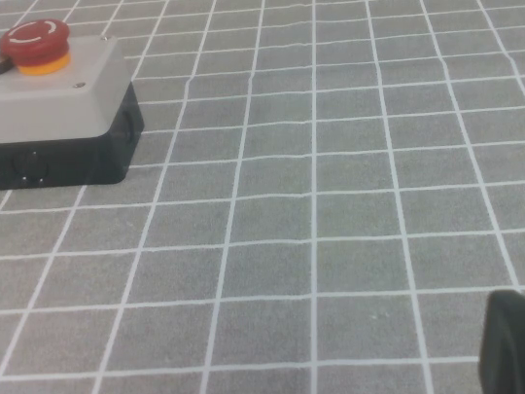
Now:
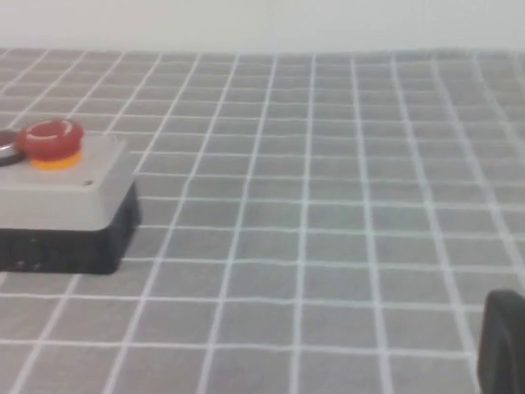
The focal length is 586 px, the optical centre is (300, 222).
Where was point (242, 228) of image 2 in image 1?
[249, 125]
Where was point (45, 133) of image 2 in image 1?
[28, 36]
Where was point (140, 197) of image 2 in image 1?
[140, 102]
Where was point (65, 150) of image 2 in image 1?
[52, 52]
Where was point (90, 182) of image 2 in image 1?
[82, 84]
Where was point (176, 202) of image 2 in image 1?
[179, 105]
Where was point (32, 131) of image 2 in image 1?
[15, 35]
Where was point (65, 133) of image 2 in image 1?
[49, 34]
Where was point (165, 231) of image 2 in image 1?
[170, 135]
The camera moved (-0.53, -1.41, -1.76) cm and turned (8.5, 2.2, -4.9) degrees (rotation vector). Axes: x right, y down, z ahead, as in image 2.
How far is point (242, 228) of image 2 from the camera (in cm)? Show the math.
Match in image 1: (249, 125)
Lens distortion: small
Corrected for the turn = (249, 125) rotated by (-8.5, -2.2, 4.9) degrees = (232, 208)
Parallax in y = 208 - 228 = -20 px
Pixels from centre = 208 - 222 = -14 px
Depth = (focal length * move down - pixels from centre * move ahead) / parallax = (586 * (-1.41) - (-14) * (-1.76)) / (-20) = (-826.26 - 24.64) / (-20) = -850.9 / (-20) = 42.5 cm
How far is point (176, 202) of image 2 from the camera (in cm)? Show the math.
Match in image 1: (179, 105)
Lens distortion: small
Corrected for the turn = (179, 105) rotated by (-8.5, -2.2, 4.9) degrees = (165, 182)
Parallax in y = 182 - 202 = -20 px
Pixels from centre = 182 - 222 = -40 px
Depth = (focal length * move down - pixels from centre * move ahead) / parallax = (586 * (-1.41) - (-40) * (-1.76)) / (-20) = (-826.26 - 70.4) / (-20) = -896.66 / (-20) = 44.8 cm
